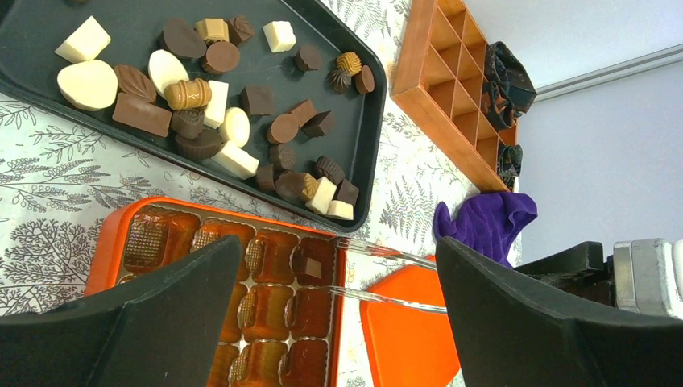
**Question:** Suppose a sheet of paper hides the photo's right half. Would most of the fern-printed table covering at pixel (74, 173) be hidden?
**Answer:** No

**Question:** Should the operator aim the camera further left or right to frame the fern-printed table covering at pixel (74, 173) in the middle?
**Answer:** Left

